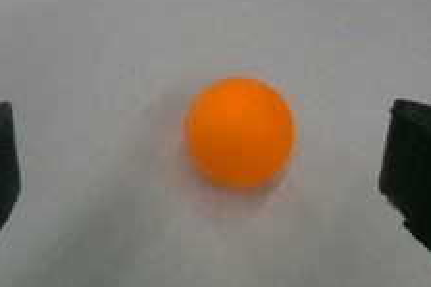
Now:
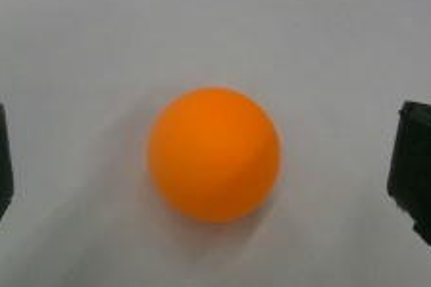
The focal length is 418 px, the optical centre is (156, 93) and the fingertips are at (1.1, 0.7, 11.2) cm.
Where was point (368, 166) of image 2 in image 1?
[367, 150]
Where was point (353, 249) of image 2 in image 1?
[351, 218]
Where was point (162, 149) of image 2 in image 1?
[194, 130]
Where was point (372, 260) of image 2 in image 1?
[366, 228]
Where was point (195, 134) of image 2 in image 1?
[225, 116]
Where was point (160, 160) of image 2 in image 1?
[194, 138]
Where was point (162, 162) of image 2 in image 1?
[195, 140]
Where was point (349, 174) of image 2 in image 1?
[350, 155]
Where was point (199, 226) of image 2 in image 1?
[221, 193]
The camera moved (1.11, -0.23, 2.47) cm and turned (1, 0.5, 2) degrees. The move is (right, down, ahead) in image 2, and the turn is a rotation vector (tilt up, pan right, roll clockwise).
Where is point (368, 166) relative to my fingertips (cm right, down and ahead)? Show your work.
Same point in image 1: (367, 150)
Lens distortion: small
Corrected for the turn = (367, 150) rotated by (-1, -0.5, -2) degrees = (365, 150)
Disparity in y = 150 - 166 = -16 px
Pixels from centre = 150 - 93 = 57 px
Depth = (focal length * move down - pixels from centre * move ahead) / disparity = (418 * (-0.23) - 57 * 2.47) / (-16) = (-96.14 - 140.79) / (-16) = -236.93 / (-16) = 14.8 cm
Right of the camera = (x - centre x) * depth / focal length = (368 - 156) * 14.8 / 418 = 7.5 cm
Down from the camera = (y - centre y) * depth / focal length = (166 - 93) * 14.8 / 418 = 2.6 cm
Offset = (right, down, depth) - fingertips = (7.5, 2.6, 14.8) - (1.1, 0.7, 11.2) = (6.4, 1.9, 3.6) cm
Would closing now pinch that exact spot? no
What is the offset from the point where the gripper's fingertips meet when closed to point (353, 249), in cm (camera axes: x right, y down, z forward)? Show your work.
Same point in image 1: (351, 218)
Lens distortion: small
Corrected for the turn = (351, 218) rotated by (-1, -0.5, -2) degrees = (352, 219)
Disparity in y = 219 - 249 = -30 px
Pixels from centre = 219 - 93 = 126 px
Depth = (focal length * move down - pixels from centre * move ahead) / disparity = (418 * (-0.23) - 126 * 2.47) / (-30) = (-96.14 - 311.22) / (-30) = -407.36 / (-30) = 13.6 cm
Right of the camera = (x - centre x) * depth / focal length = (353 - 156) * 13.6 / 418 = 6.4 cm
Down from the camera = (y - centre y) * depth / focal length = (249 - 93) * 13.6 / 418 = 5.1 cm
Offset = (right, down, depth) - fingertips = (6.4, 5.1, 13.6) - (1.1, 0.7, 11.2) = (5.3, 4.4, 2.4) cm
Would closing now pinch that exact spot? no
